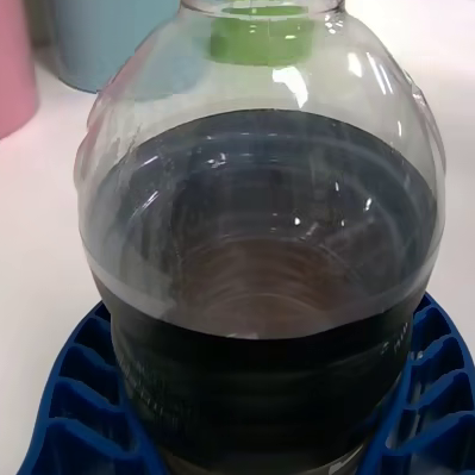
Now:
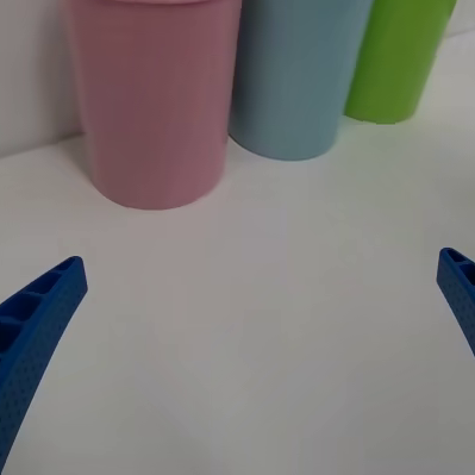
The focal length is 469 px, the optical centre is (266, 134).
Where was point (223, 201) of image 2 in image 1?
[22, 147]
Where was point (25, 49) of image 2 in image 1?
out of view
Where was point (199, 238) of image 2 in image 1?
out of view
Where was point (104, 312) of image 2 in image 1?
out of view
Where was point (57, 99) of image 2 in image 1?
out of view
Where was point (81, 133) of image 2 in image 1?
out of view
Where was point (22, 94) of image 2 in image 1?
out of view
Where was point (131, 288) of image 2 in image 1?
out of view
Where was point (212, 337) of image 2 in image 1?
out of view
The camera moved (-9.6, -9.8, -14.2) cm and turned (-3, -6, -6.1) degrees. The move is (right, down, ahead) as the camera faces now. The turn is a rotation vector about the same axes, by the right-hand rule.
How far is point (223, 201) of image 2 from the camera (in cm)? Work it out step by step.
Same point in image 1: (22, 147)
Lens distortion: small
With the camera's turn undone = (22, 147) rotated by (3, 6, 6.1) degrees = (82, 100)
Disparity in x = 82 - 223 = -141 px
Pixels from centre = 82 - 266 = -184 px
Depth = (focal length * move right - pixels from centre * move ahead) / disparity = (469 * (-9.6) - (-184) * (-14.2)) / (-141) = (-4502.4 - 2612.8) / (-141) = -7115.2 / (-141) = 50.5 cm
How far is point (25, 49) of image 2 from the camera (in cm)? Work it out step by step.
Same point in image 1: out of view, so can't triangulate
Estimated depth ≈ 47.7 cm
